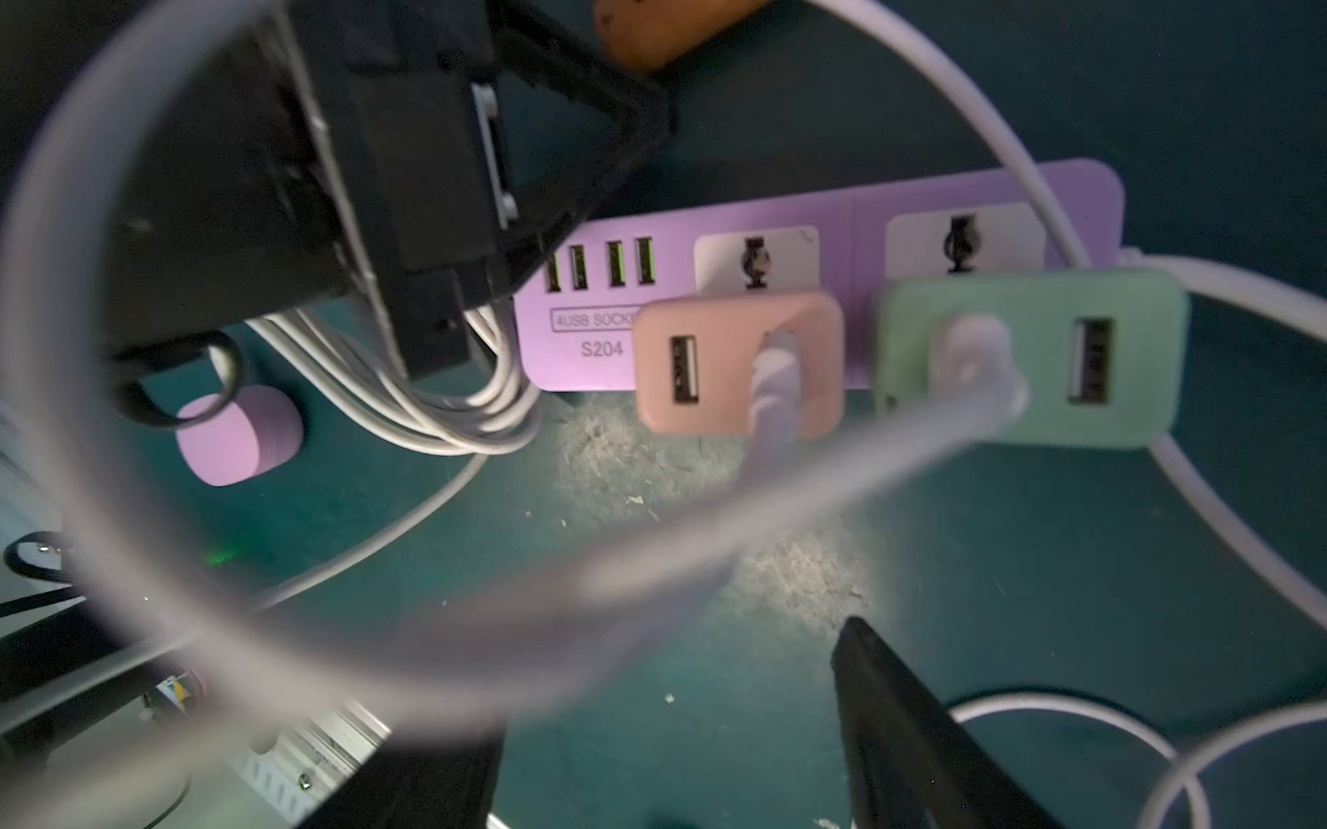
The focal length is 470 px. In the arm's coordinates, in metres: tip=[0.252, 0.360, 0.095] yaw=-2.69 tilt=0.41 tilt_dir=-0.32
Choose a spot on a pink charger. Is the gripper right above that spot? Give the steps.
Pink charger: pixel (251, 439)
Spot straight below the gripper: (734, 492)
Error right in the image ≈ -0.224 m
Error up in the image ≈ 0.005 m
Image right, in the arm's axes = (cos(yaw), sin(yaw)) = (cos(-2.69), sin(-2.69)) = (-0.900, -0.436)
Image up, in the arm's axes = (-sin(yaw), cos(yaw)) = (0.436, -0.900)
Move = error right × image right + error up × image up = -0.224 × (-0.900, -0.436) + 0.005 × (0.436, -0.900) = (0.204, 0.093) m
New position = tip + move = (0.252, 0.360) + (0.204, 0.093) = (0.456, 0.453) m
Length of the move = √(0.204² + 0.093²) = 0.224 m
Lined up (within 0.02 m)? 0.224 ≥ 0.02, so no
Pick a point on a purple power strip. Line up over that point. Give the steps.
Purple power strip: pixel (573, 326)
Spot straight below the gripper: (734, 492)
Error right in the image ≈ -0.049 m
Error up in the image ≈ 0.058 m
Image right, in the arm's axes = (cos(yaw), sin(yaw)) = (cos(-2.69), sin(-2.69)) = (-0.900, -0.436)
Image up, in the arm's axes = (-sin(yaw), cos(yaw)) = (0.436, -0.900)
Move = error right × image right + error up × image up = -0.049 × (-0.900, -0.436) + 0.058 × (0.436, -0.900) = (0.069, -0.031) m
New position = tip + move = (0.252, 0.360) + (0.069, -0.031) = (0.321, 0.329) m
Length of the move = √(0.069² + (-0.031)²) = 0.076 m
Lined up before the move (within 0.02 m)? 0.076 ≥ 0.02, so no
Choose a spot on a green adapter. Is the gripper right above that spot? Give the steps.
Green adapter: pixel (1099, 326)
Spot straight below the gripper: (734, 492)
Error right in the image ≈ 0.069 m
Error up in the image ≈ 0.063 m
Image right, in the arm's axes = (cos(yaw), sin(yaw)) = (cos(-2.69), sin(-2.69)) = (-0.900, -0.436)
Image up, in the arm's axes = (-sin(yaw), cos(yaw)) = (0.436, -0.900)
Move = error right × image right + error up × image up = 0.069 × (-0.900, -0.436) + 0.063 × (0.436, -0.900) = (-0.035, -0.087) m
New position = tip + move = (0.252, 0.360) + (-0.035, -0.087) = (0.217, 0.273) m
Length of the move = √((-0.035)² + (-0.087)²) = 0.094 m
Lined up (within 0.02 m)? 0.094 ≥ 0.02, so no
